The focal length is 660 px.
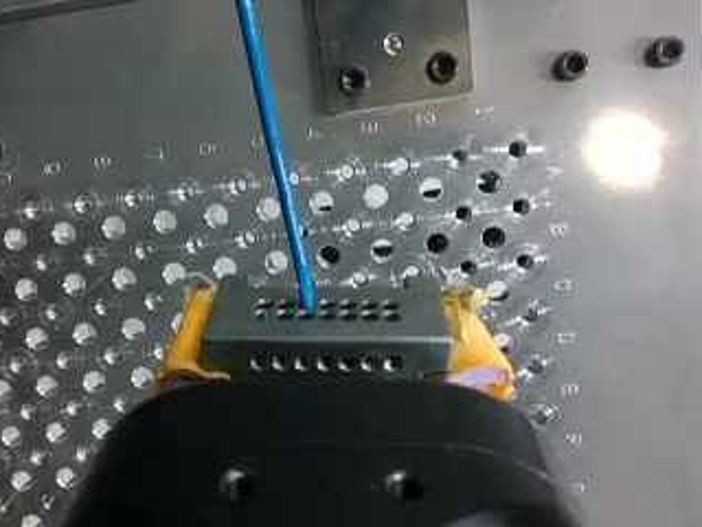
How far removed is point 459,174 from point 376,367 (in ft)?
0.507

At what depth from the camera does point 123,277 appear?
0.269 meters

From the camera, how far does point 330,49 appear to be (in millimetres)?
237

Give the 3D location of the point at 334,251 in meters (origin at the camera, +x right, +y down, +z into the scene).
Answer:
(-0.006, -0.005, 0.260)

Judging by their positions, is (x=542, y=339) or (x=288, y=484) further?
(x=542, y=339)

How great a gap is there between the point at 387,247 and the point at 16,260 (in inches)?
5.86

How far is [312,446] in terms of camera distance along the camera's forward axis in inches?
3.02

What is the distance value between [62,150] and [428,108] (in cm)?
14.0

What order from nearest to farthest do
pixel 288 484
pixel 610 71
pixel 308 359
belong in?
pixel 288 484 → pixel 308 359 → pixel 610 71

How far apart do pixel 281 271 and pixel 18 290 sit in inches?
4.25

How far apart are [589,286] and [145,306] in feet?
0.585

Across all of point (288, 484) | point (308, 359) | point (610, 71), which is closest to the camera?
point (288, 484)

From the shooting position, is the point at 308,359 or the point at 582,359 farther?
the point at 582,359

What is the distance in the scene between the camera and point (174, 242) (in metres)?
0.265

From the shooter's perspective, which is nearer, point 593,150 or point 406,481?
point 406,481

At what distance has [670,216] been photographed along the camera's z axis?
251 millimetres

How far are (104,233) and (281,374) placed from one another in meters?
0.176

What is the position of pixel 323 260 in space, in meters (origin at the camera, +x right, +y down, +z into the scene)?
(-0.011, -0.001, 0.258)

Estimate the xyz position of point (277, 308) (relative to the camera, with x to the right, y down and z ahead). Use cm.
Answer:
(-1.3, 0.8, 11.7)

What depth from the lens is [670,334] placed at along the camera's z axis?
25.8 cm

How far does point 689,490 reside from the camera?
0.880 ft

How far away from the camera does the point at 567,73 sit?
0.236 m

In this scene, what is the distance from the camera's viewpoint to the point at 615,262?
0.256 meters
